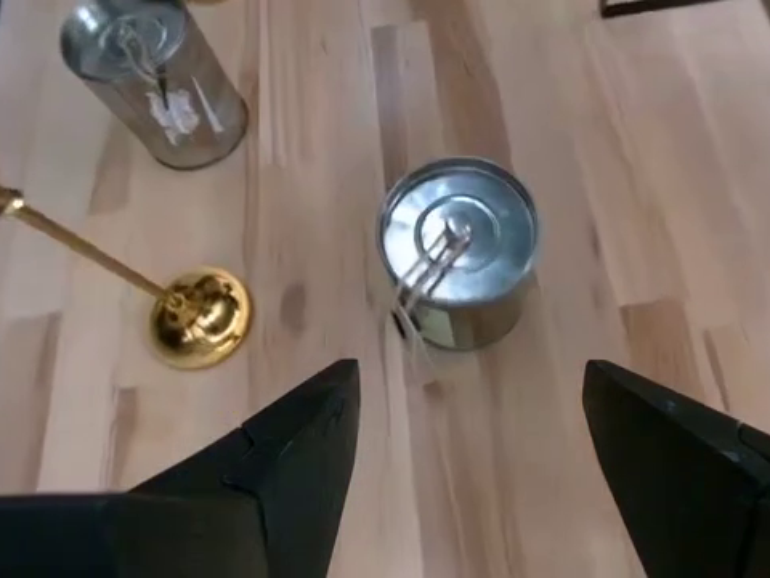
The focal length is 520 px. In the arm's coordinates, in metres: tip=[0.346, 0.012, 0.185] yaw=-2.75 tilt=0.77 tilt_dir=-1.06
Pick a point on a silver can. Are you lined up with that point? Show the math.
Silver can: at (138, 53)
Going straight down, the gripper lands at: (493, 462)
Offset right in the image ~ -0.191 m
Offset up in the image ~ 0.214 m
Image right, in the arm's axes = (cos(yaw), sin(yaw)) = (cos(-2.75), sin(-2.75)) = (-0.924, -0.382)
Image up, in the arm's axes = (-sin(yaw), cos(yaw)) = (0.382, -0.924)
Move = offset right * image right + offset up * image up = -0.191 * (-0.924, -0.382) + 0.214 * (0.382, -0.924) = (0.258, -0.125) m
New position = tip + move = (0.346, 0.012) + (0.258, -0.125) = (0.604, -0.113) m
Length of the move = sqrt(0.258**2 + (-0.125)**2) = 0.287 m
Lined up (within 0.02 m)? 0.287 >= 0.02, so no
